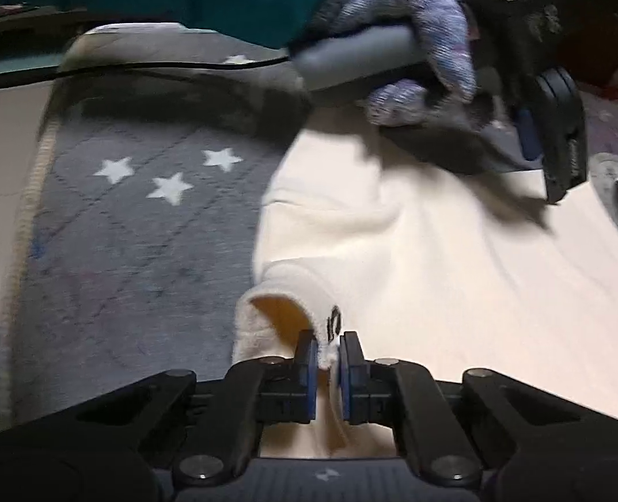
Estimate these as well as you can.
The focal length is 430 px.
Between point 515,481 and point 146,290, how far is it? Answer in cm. 16.8 cm
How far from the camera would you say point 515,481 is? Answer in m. 0.049 m
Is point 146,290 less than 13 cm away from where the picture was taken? no
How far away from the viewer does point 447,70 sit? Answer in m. 0.193 m
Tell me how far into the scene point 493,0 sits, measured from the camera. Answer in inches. 6.6 in
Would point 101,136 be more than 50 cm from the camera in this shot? no
